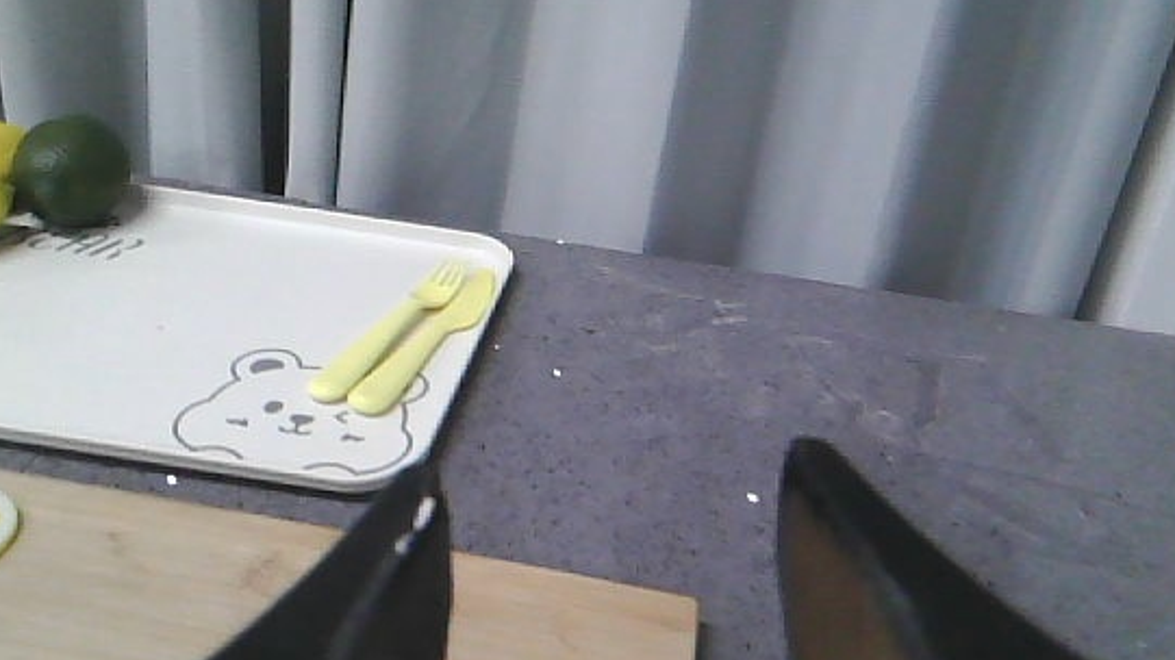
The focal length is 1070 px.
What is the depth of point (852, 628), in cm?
8.6
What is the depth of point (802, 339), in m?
0.66
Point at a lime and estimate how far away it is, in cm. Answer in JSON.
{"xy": [70, 172], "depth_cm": 65.1}
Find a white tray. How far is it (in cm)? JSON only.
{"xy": [161, 339], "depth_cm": 58.3}
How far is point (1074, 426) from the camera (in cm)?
60.7
